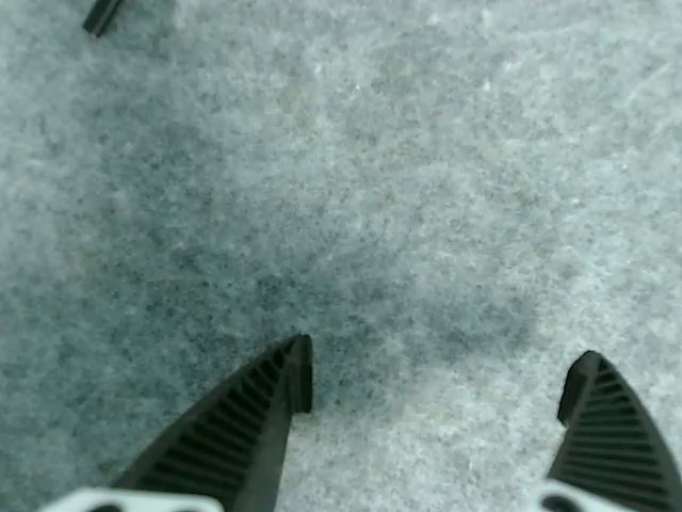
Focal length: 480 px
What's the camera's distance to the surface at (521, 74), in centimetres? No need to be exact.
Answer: About 14 centimetres
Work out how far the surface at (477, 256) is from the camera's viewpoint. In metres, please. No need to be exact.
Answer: About 0.13 metres
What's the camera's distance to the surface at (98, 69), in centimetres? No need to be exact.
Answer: About 13 centimetres
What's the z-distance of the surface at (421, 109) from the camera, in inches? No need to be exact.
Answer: About 5 inches
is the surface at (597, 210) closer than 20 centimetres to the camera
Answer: Yes
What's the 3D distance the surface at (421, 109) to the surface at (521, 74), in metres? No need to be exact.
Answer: About 0.03 metres
